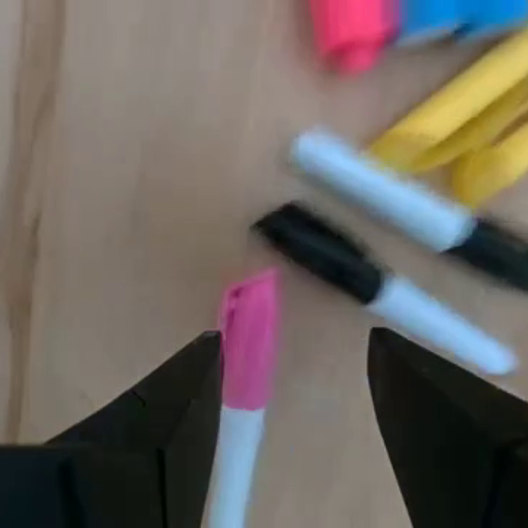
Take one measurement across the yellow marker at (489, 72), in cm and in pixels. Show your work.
Physical size: about 1.1 cm
Edges: (479, 59), (504, 92)
Size in the image = sqrt((504 - 479)^2 + (92 - 59)^2) = 41 px
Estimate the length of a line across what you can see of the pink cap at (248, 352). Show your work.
Physical size: about 3.8 cm
Edges: (248, 280), (248, 409)
Size in the image = 409 - 280 = 129 px
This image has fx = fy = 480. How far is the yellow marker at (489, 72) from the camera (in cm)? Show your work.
Depth = focal length * physical size / size in the image = 480 * 1.1 / 41 = 12.9 cm
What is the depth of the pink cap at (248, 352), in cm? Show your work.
Depth = focal length * physical size / size in the image = 480 * 3.8 / 129 = 14.1 cm
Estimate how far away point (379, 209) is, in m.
0.13
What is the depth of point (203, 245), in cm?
12.9
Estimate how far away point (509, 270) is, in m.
0.14
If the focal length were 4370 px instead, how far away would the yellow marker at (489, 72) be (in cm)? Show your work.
Depth = focal length * physical size / size in the image = 4370 * 1.1 / 41 = 117.2 cm
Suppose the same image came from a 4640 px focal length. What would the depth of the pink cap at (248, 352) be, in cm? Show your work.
Depth = focal length * physical size / size in the image = 4640 * 3.8 / 129 = 136.7 cm
